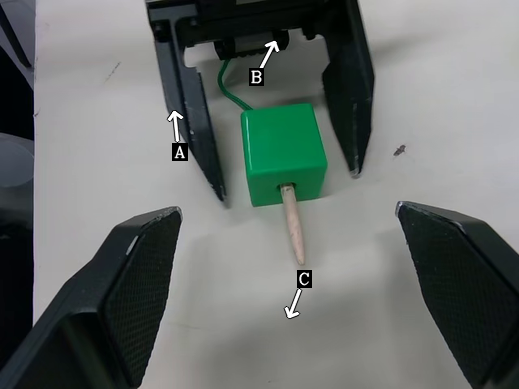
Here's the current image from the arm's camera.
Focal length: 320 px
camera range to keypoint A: 119 millimetres
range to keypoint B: 151 millimetres
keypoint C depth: 112 millimetres
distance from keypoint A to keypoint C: 86 millimetres
